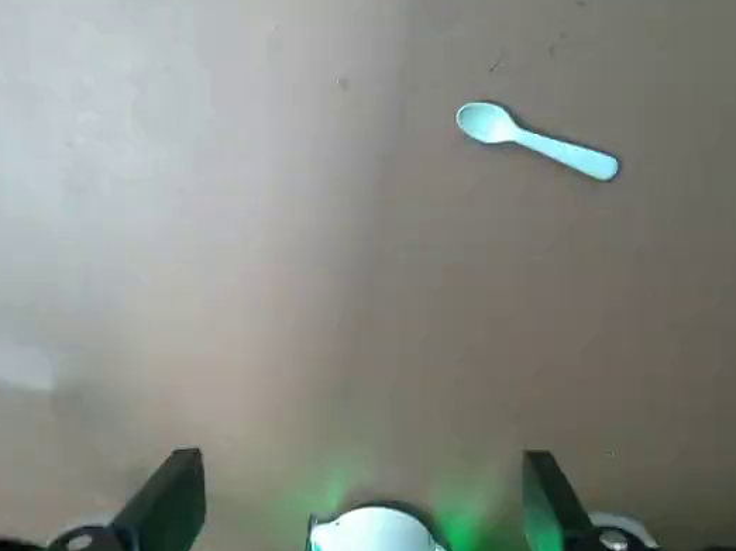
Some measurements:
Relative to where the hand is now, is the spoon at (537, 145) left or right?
Right.
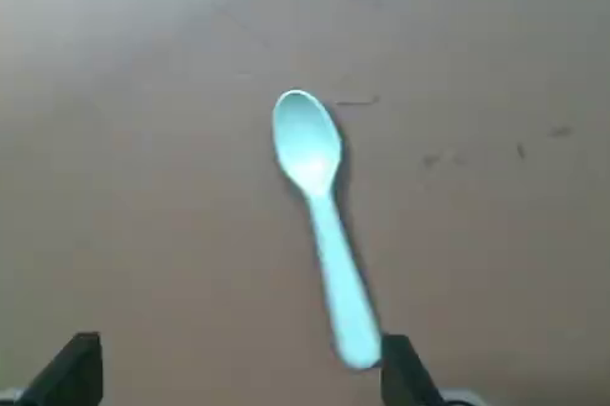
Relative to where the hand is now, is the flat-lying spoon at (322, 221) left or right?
Right.
